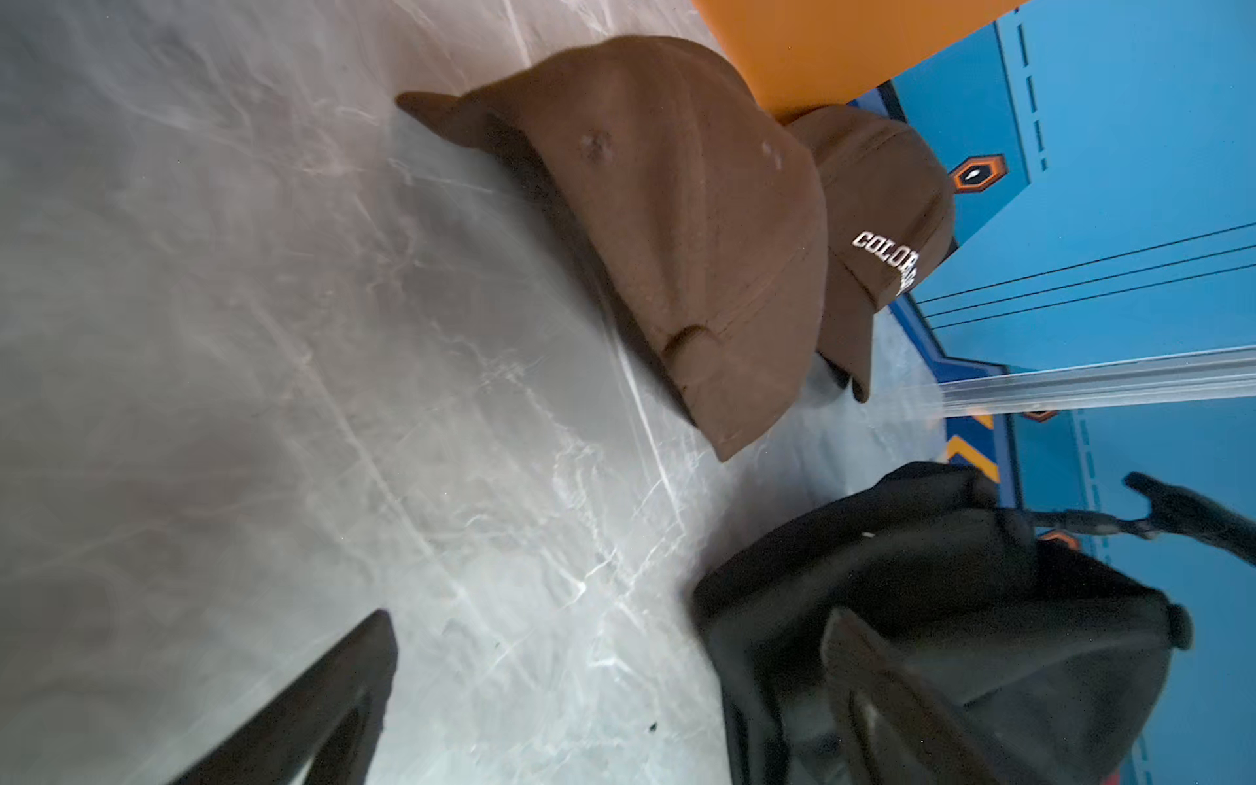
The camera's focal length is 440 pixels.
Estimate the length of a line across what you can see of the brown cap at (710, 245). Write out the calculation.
Actual span: about 12.3 cm
Edges: (543, 61), (811, 356)
Apparent span = sqrt((811 - 543)^2 + (356 - 61)^2) = 399 px
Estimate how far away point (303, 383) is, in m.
0.12
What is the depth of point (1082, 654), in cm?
17.2
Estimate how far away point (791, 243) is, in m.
0.13
